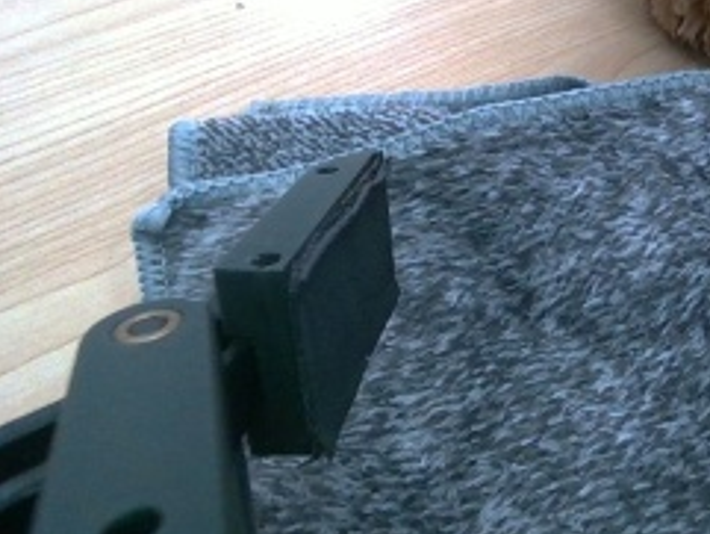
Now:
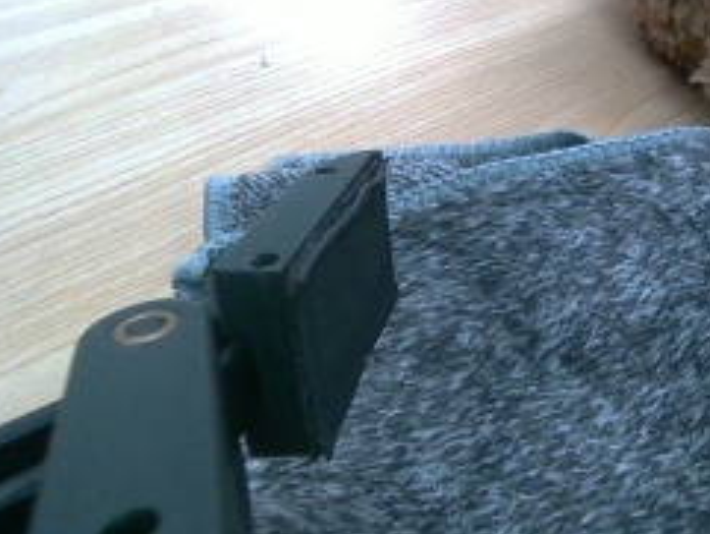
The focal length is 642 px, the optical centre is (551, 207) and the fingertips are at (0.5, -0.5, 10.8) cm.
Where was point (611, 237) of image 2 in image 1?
[613, 187]
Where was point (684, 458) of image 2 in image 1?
[691, 427]
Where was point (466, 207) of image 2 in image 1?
[455, 155]
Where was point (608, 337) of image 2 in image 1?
[609, 296]
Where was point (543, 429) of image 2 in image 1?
[538, 394]
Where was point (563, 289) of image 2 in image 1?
[560, 244]
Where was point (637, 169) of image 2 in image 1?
[642, 115]
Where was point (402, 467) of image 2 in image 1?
[382, 435]
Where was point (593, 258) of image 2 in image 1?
[594, 210]
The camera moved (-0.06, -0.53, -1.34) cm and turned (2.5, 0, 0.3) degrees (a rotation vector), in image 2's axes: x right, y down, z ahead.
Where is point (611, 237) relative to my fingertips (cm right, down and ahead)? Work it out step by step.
Match in image 1: (613, 187)
Lens distortion: small
Without the rotation = (613, 187) rotated by (-2.5, 0, -0.3) degrees = (613, 215)
Shift in y = 215 − 237 = -22 px
Pixels from centre = 215 − 207 = 8 px
Depth = (focal length × move down − pixels from centre × move ahead) / shift = (642 × (-0.53) − 8 × (-1.34)) / (-22) = (-340.26 − (-10.72)) / (-22) = -329.54 / (-22) = 15.0 cm
Right of the camera = (x − centre x) × depth / focal length = (611 − 551) × 15.0 / 642 = 1.4 cm
Down from the camera = (y − centre y) × depth / focal length = (237 − 207) × 15.0 / 642 = 0.7 cm
From the fingertips = (right, down, depth) − fingertips = (1.4, 0.7, 15.0) − (0.5, -0.5, 10.8) = (0.9, 1.2, 4.2) cm
Between the fingers? no
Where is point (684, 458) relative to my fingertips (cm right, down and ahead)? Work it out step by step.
Match in image 1: (691, 427)
Lens distortion: small
Without the rotation = (691, 427) rotated by (-2.5, 0, -0.3) degrees = (695, 458)
Shift in x = 695 − 684 = 11 px
Pixels from centre = 695 − 551 = 144 px
Depth = (focal length × move right − pixels from centre × move ahead) / shift = (642 × (-0.06) − 144 × (-1.34)) / 11 = (-38.52 − (-192.96)) / 11 = 154.44 / 11 = 14.0 cm
Right of the camera = (x − centre x) × depth / focal length = (684 − 551) × 14.0 / 642 = 2.9 cm
Down from the camera = (y − centre y) × depth / focal length = (458 − 207) × 14.0 / 642 = 5.5 cm
From the fingertips = (right, down, depth) − fingertips = (2.9, 5.5, 14.0) − (0.5, -0.5, 10.8) = (2.4, 6.0, 3.2) cm
Between the fingers? no
